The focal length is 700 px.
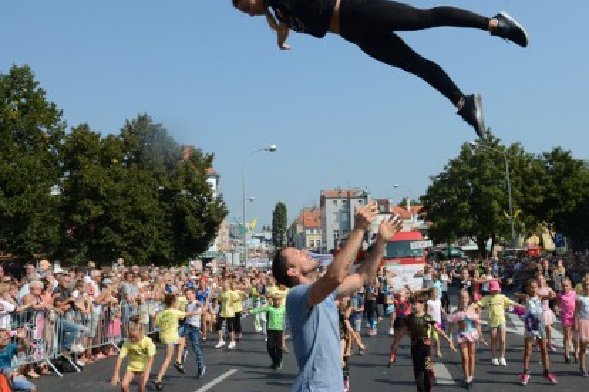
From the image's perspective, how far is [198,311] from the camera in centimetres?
1299

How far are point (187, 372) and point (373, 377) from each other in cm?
354

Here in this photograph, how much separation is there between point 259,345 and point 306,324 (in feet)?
46.2

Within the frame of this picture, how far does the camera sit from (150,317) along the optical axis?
18293 millimetres

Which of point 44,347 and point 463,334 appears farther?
point 44,347

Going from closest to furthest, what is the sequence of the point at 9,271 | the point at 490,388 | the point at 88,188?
the point at 490,388
the point at 9,271
the point at 88,188

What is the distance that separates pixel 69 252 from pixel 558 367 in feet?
102

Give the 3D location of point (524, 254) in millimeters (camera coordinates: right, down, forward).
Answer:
(18565, 4769, 55655)

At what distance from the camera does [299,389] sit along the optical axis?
4.01 m

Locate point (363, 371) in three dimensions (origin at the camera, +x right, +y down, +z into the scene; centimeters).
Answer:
(124, 314, 1250)

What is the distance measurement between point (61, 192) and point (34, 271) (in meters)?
24.6

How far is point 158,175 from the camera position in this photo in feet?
148

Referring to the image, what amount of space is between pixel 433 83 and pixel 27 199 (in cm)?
2655

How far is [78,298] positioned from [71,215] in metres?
24.7

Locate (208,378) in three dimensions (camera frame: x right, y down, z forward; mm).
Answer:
(-1478, 3154, 12232)

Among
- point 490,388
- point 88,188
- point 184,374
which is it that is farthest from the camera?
point 88,188

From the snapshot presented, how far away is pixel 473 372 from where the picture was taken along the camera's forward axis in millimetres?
11125

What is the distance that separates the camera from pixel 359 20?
4234 millimetres

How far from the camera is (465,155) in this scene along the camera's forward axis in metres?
55.5

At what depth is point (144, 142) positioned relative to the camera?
45928mm

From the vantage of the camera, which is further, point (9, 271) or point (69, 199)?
point (69, 199)

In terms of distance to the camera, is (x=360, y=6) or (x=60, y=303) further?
(x=60, y=303)

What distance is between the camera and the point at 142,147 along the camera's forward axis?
4581cm
